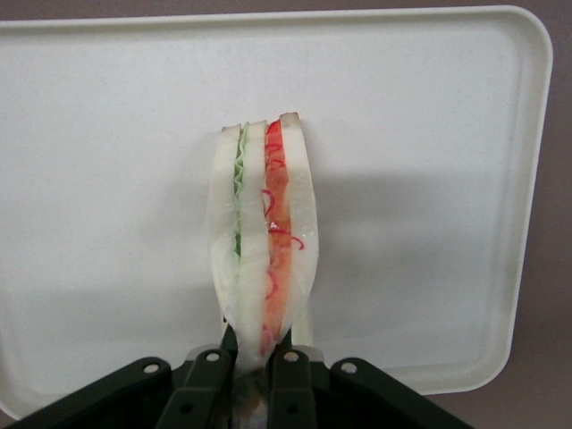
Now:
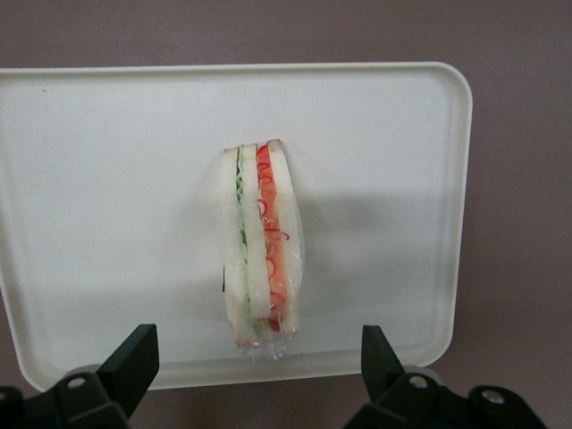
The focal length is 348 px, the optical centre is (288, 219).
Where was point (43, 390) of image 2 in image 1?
[20, 418]
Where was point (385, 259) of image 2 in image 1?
[429, 262]
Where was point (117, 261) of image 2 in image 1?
[102, 267]
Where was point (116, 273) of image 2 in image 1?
[102, 281]
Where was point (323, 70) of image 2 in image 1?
[356, 21]
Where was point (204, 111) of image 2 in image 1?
[203, 77]
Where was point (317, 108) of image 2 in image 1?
[348, 72]
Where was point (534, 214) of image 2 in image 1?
out of view
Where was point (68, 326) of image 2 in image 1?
[47, 344]
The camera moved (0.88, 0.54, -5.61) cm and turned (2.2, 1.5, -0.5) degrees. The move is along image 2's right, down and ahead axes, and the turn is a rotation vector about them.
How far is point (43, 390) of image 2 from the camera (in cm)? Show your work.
Match in image 1: (20, 418)
Lens distortion: small
With the camera's turn undone = (20, 418) rotated by (-2.2, -1.5, 0.5) degrees = (-3, 438)
Parallax in y = 438 - 390 = 48 px
Pixels from centre = 438 - 219 = 219 px
Depth = (focal length * move down - pixels from centre * move ahead) / parallax = (348 * 0.54 - 219 * (-5.61)) / 48 = (187.92 - (-1228.59)) / 48 = 1416.51 / 48 = 29.5 cm
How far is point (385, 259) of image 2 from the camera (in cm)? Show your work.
Match in image 1: (429, 262)
Lens distortion: small
With the camera's turn undone = (429, 262) rotated by (-2.2, -1.5, 0.5) degrees = (419, 276)
Parallax in x = 419 - 385 = 34 px
Pixels from centre = 419 - 288 = 131 px
Depth = (focal length * move right - pixels from centre * move ahead) / parallax = (348 * 0.88 - 131 * (-5.61)) / 34 = (306.24 - (-734.91)) / 34 = 1041.15 / 34 = 30.6 cm
